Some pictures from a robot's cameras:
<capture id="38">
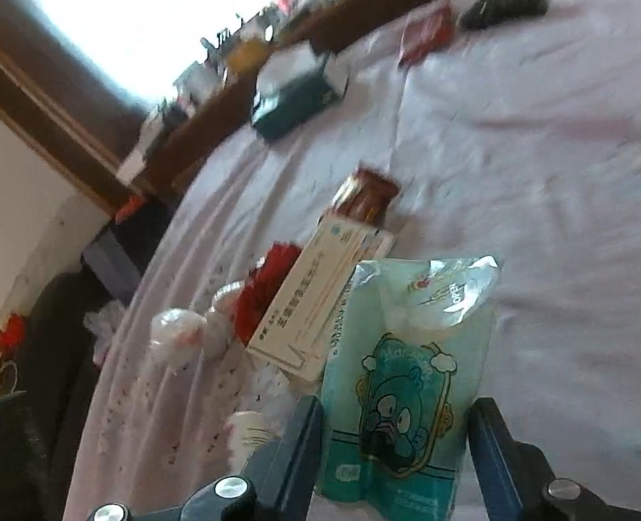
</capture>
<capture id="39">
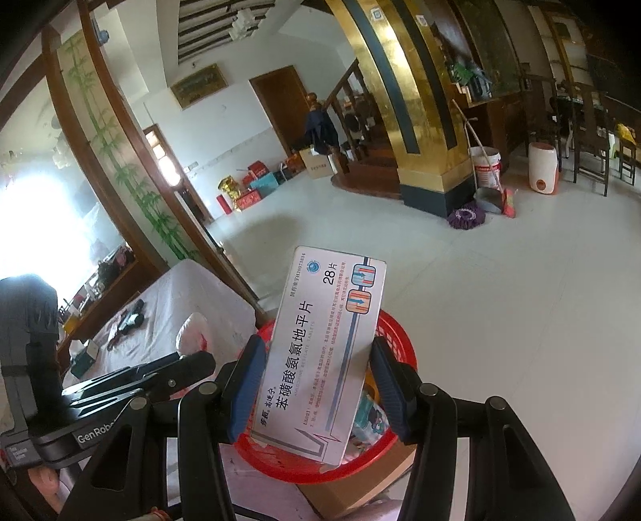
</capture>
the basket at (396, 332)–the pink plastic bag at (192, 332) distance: 184 mm.
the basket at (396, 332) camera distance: 226 mm.
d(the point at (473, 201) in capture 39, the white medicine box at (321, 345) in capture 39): 1963 mm.
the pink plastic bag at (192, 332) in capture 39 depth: 176 mm.
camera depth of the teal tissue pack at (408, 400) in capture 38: 107 mm.
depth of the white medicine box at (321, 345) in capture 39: 110 mm.
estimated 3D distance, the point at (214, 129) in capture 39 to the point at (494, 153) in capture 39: 4203 mm.
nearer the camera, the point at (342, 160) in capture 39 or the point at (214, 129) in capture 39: The point at (342, 160) in capture 39.
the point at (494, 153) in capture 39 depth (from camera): 1368 mm.
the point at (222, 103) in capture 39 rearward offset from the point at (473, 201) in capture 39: 1830 mm.
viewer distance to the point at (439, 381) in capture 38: 106 mm.
